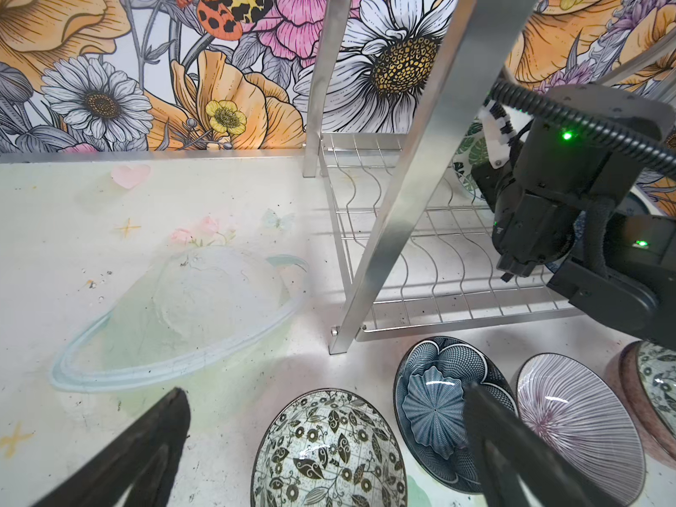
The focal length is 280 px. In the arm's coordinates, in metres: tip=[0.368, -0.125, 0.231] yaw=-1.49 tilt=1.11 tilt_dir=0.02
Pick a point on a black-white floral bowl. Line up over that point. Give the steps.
Black-white floral bowl: pixel (328, 460)
Going straight down, the gripper lands at: (298, 450)
Gap right in the image: about 0.029 m
Gap up in the image: about -0.006 m
Image right, in the arm's axes = (cos(yaw), sin(yaw)) = (cos(-1.49), sin(-1.49)) = (0.081, -0.997)
Image up, in the arm's axes = (-sin(yaw), cos(yaw)) = (0.997, 0.081)
Move = gap right * image right + gap up * image up = 0.029 * (0.081, -0.997) + (-0.006) * (0.997, 0.081) = (-0.004, -0.029) m
Target = tip + move = (0.368, -0.125) + (-0.004, -0.029) = (0.364, -0.154) m
Distance to move = sqrt((-0.004)^2 + (-0.029)^2) = 0.029 m
Lined up before moving (within 0.02 m)? 0.029 >= 0.02, so no
